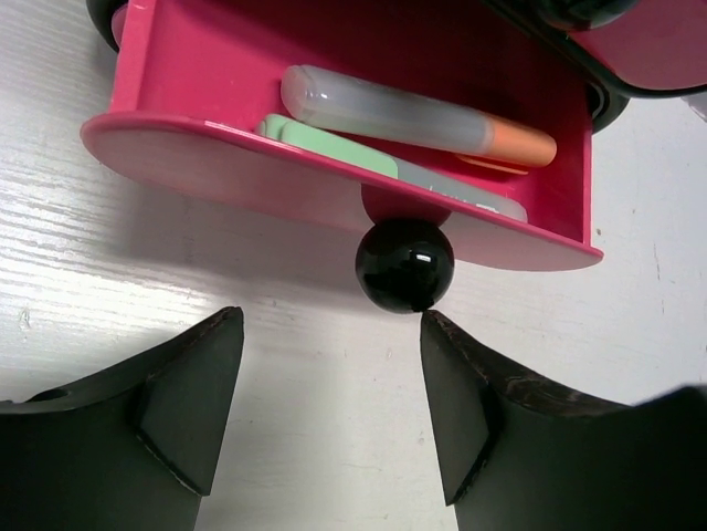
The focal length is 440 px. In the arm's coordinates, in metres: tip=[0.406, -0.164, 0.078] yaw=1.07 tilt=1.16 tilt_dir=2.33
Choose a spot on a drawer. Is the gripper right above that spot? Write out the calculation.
Drawer: pixel (221, 155)
Going straight down, the gripper lands at: (255, 326)
Error right in the image ≈ -0.052 m
Error up in the image ≈ 0.032 m
Image right, in the arm's axes = (cos(yaw), sin(yaw)) = (cos(1.07), sin(1.07)) = (0.480, 0.877)
Image up, in the arm's axes = (-sin(yaw), cos(yaw)) = (-0.877, 0.480)
Move = error right · image right + error up · image up = -0.052 · (0.480, 0.877) + 0.032 · (-0.877, 0.480) = (-0.053, -0.030) m
Goal = tip + move = (0.406, -0.164) + (-0.053, -0.030) = (0.353, -0.194) m
Length of the move = √((-0.053)² + (-0.030)²) = 0.061 m
Lined up (within 0.02 m)? 0.061 ≥ 0.02, so no
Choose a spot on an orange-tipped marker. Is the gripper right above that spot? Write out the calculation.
Orange-tipped marker: pixel (414, 116)
Going straight down, the gripper lands at: (255, 326)
Error right in the image ≈ 0.017 m
Error up in the image ≈ 0.067 m
Image right, in the arm's axes = (cos(yaw), sin(yaw)) = (cos(1.07), sin(1.07)) = (0.480, 0.877)
Image up, in the arm's axes = (-sin(yaw), cos(yaw)) = (-0.877, 0.480)
Move = error right · image right + error up · image up = 0.017 · (0.480, 0.877) + 0.067 · (-0.877, 0.480) = (-0.051, 0.047) m
Goal = tip + move = (0.406, -0.164) + (-0.051, 0.047) = (0.355, -0.117) m
Length of the move = √((-0.051)² + 0.047²) = 0.069 m
Lined up (within 0.02 m)? 0.069 ≥ 0.02, so no
